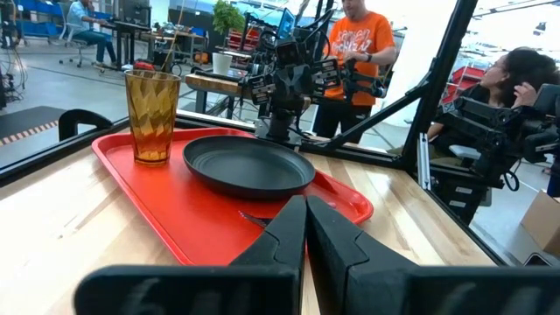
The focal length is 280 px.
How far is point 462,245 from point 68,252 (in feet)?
1.85

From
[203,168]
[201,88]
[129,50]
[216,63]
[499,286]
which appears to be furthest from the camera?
[129,50]

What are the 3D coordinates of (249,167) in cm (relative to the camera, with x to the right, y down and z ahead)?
(-6.5, 1.5, 57.3)

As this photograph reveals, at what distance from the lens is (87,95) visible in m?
3.86

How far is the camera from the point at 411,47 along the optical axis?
4607 mm

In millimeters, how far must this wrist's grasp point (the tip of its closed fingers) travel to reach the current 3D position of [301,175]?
433

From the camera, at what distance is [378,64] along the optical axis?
1.78 meters

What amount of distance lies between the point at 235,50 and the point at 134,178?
207.2cm

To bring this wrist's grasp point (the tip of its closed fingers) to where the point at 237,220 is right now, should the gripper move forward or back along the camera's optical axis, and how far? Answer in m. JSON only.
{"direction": "forward", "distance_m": 0.306}

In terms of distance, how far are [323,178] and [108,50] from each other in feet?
20.02

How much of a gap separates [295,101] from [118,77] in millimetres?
5639

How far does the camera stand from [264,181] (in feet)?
1.72

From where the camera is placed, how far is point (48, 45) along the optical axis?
16.836 ft

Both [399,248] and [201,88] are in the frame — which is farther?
[201,88]

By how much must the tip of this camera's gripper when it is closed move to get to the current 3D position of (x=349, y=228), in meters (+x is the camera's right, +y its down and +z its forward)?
(0.008, 0.000, -0.033)

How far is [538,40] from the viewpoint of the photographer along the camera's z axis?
427.8 cm

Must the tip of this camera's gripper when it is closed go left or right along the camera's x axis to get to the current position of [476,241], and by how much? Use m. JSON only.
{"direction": "right", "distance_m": 0.333}

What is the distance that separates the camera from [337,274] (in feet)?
0.22

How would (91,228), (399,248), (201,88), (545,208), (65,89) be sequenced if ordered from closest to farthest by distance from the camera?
(91,228) < (399,248) < (201,88) < (545,208) < (65,89)

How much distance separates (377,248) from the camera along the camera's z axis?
0.07m

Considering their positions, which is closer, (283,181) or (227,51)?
(283,181)

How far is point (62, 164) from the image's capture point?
47.1cm

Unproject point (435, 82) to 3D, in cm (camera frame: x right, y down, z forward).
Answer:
(38.5, -19.4, 70.5)

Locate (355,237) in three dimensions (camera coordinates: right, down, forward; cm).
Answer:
(1.9, 2.0, 7.1)

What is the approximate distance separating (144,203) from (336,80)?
414 mm

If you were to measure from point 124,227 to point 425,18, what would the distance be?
5.32 m
